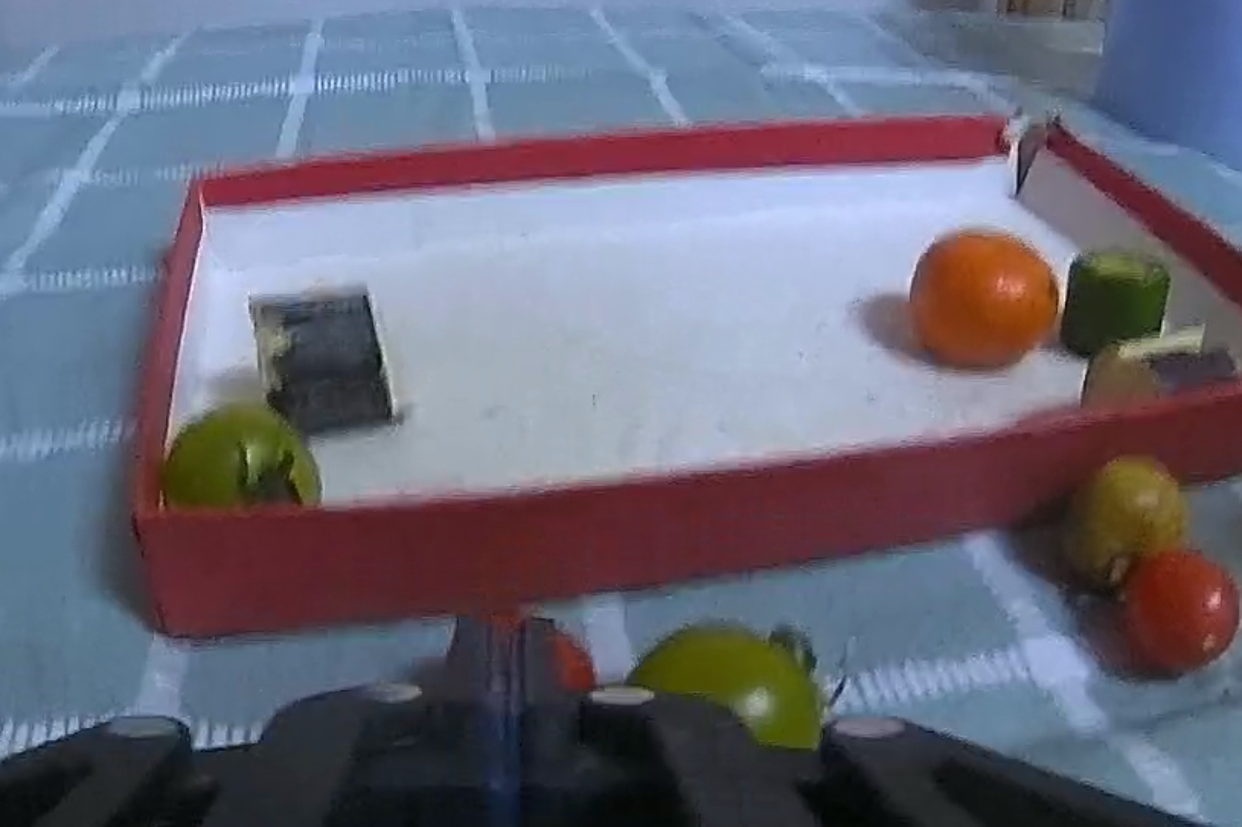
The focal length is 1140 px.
Suppose the picture is mirrored left-to-right. Is the dark block at 323,354 then to the right or left of the brown-skinned chunk?
right
Which side, left or right, should the arm veer to avoid clipping the yellow-green fruit at 1123,518?
left
If this image were projected onto a thin translucent screen, which side of the red tomato at 1177,609 would the green tomato at 240,459 seem to be on, left or right, to someone standing beside the projector?
left
If this photo were turned upside down, which would then appear higher in it: the brown-skinned chunk or the red tomato at 1177,609?
the red tomato
Hit the brown-skinned chunk from its left side, as seen in the image: would it move toward the picture's middle?
no
If the red tomato at 1177,609 were turned to face away from the green tomato at 240,459, which way would it face in the image, left or right?
right
